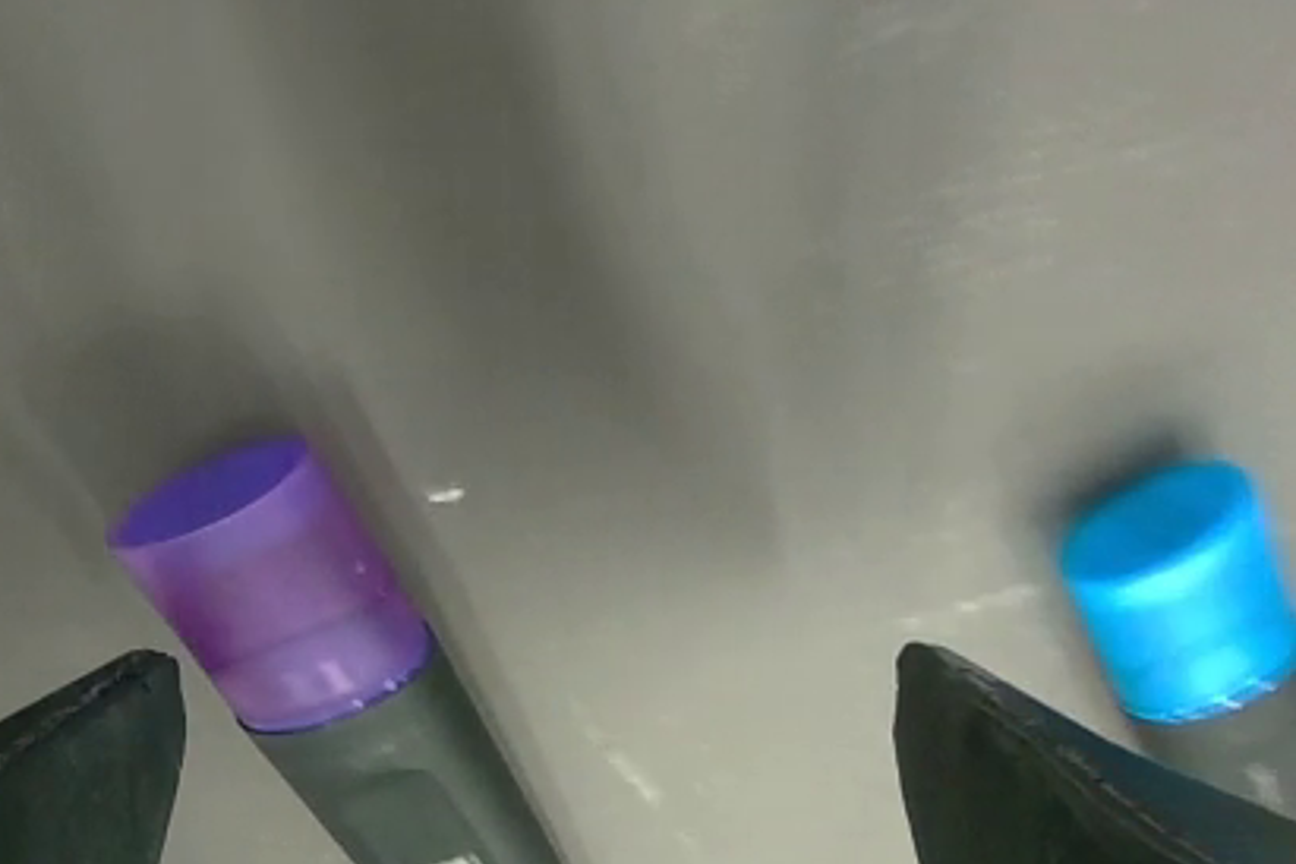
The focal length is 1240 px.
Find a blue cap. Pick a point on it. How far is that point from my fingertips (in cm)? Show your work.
Where the fingertips would meet: pixel (531, 678), depth ≈ 14.9 cm
Blue cap: pixel (1177, 581), depth ≈ 15.5 cm
Ahead = object depth − fingertip depth = 15.5 − 14.9 = 0.6 cm
Right of the fingertips ≈ 8.2 cm
Down from the fingertips ≈ -1.1 cm
Straight-line distance = √(ahead² + right² + down²) = √(0.6² + 8.2² + (-1.1)²) = 8.3 cm
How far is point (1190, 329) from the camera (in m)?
0.154
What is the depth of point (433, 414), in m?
0.147
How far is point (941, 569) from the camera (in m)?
0.172
